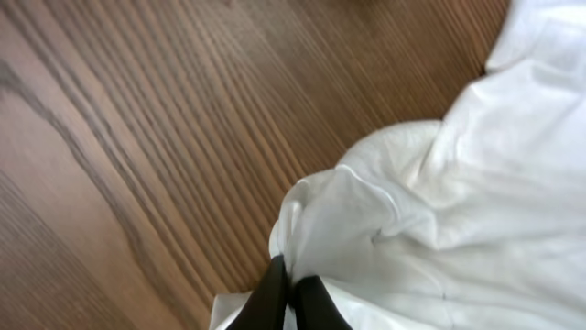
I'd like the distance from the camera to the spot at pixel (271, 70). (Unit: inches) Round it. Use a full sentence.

The depth of the spot at pixel (271, 70) is 7 inches.

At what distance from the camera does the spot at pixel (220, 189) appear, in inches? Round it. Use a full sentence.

Relative to the camera, the spot at pixel (220, 189) sits at a depth of 7 inches.

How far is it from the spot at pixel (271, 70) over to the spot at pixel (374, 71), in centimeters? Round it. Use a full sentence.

The distance of the spot at pixel (271, 70) from the spot at pixel (374, 71) is about 6 centimeters.

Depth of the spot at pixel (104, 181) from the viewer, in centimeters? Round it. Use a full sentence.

The camera is separated from the spot at pixel (104, 181) by 18 centimeters.

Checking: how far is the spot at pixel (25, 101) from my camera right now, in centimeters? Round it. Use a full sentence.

From where the picture was taken, the spot at pixel (25, 101) is about 17 centimeters away.

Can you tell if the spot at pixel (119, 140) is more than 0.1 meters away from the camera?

Yep

